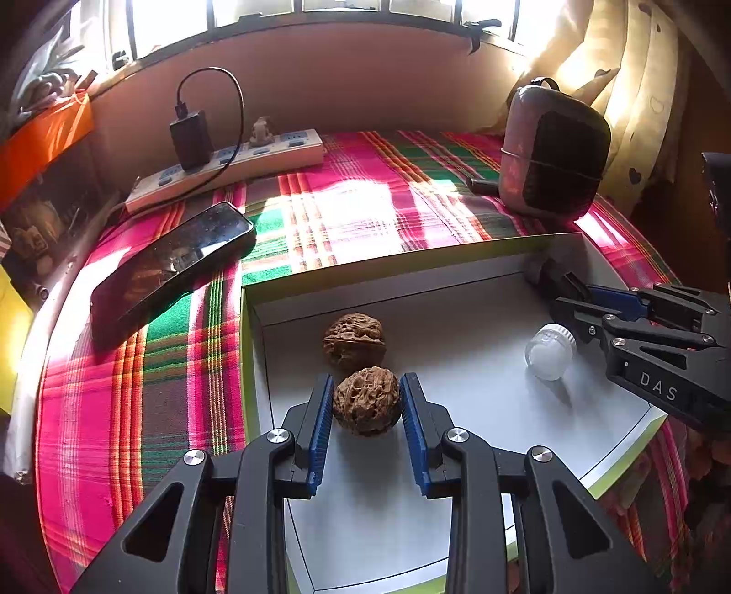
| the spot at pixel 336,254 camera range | 19.4 cm |
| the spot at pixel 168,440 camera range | 11.2 cm |
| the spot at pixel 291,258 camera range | 19.1 cm |
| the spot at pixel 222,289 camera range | 17.5 cm |
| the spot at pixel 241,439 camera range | 11.8 cm |
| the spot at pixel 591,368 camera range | 13.8 cm |
